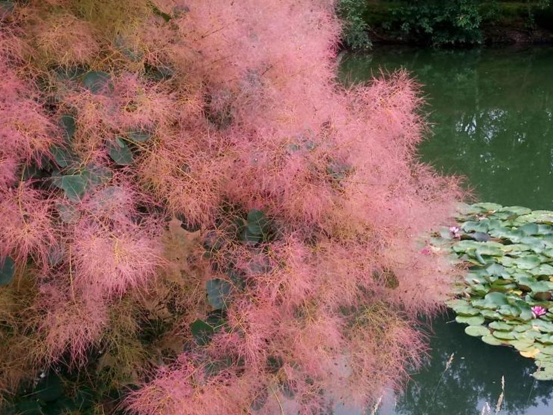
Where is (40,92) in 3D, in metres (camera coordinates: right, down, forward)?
(-0.45, -0.22, 1.51)

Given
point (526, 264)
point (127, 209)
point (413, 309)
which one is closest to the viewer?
point (127, 209)

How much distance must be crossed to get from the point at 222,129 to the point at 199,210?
0.23 metres

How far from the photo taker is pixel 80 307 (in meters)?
1.53

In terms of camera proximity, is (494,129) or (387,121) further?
(494,129)

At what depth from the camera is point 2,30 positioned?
4.93ft

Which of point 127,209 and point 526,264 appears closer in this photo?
point 127,209

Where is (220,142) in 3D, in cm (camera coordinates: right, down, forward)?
(-12, -14, 169)

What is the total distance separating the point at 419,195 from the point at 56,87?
4.09ft

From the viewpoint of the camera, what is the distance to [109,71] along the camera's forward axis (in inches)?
62.7

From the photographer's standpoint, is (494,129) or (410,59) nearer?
(494,129)

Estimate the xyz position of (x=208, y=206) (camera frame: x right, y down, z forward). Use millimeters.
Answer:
(-142, -3, 1634)

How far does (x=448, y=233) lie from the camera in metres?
4.17

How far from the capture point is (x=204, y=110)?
1768 mm

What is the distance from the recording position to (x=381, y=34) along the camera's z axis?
15694 millimetres

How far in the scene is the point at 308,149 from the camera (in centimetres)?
170

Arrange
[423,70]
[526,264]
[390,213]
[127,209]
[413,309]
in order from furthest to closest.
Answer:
[423,70] → [526,264] → [413,309] → [390,213] → [127,209]

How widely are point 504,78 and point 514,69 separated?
0.93m

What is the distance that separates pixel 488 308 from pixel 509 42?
1336 centimetres

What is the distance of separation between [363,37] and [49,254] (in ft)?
37.4

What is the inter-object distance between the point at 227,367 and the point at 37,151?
585mm

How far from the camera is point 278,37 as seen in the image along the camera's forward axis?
1.88 m

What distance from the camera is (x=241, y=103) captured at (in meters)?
1.75
